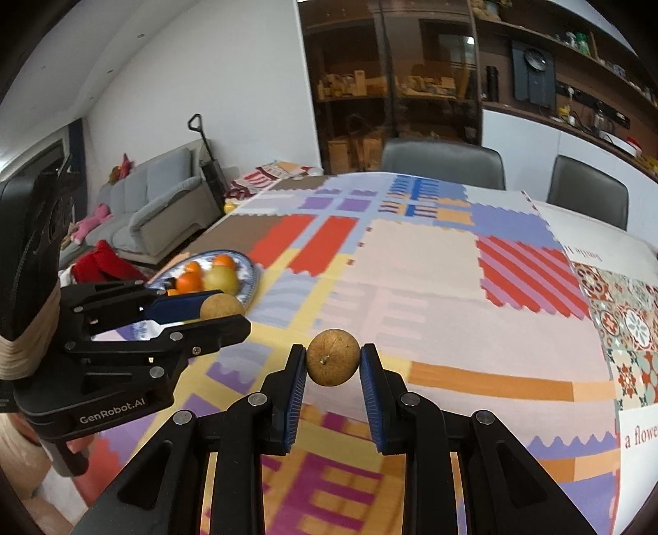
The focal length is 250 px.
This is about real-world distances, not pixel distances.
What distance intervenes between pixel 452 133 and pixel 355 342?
1.39 m

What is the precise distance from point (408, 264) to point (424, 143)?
1.586 ft

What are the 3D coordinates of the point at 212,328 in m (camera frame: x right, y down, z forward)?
(-0.067, 0.025, 0.129)

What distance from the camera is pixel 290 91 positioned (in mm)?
1311

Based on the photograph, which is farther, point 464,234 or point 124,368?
point 464,234

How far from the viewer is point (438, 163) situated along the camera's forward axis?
0.61 meters

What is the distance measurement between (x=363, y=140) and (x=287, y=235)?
1080 millimetres

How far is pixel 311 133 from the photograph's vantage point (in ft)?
4.88

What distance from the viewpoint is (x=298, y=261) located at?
37.9 centimetres

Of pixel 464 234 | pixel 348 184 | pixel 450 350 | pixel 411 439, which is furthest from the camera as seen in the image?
pixel 348 184

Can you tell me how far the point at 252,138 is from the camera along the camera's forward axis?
5.326ft

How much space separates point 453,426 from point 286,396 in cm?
5.9

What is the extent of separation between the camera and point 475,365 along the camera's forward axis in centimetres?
21.3

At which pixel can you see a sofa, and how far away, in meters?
(161, 196), 1.515 meters

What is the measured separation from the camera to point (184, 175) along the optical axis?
5.974 ft

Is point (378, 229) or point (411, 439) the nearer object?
point (411, 439)

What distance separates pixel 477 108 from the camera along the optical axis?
2.652 feet

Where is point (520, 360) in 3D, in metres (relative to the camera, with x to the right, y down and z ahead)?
(0.195, 0.080, 0.204)

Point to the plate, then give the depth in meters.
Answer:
[251,270], 0.353 meters
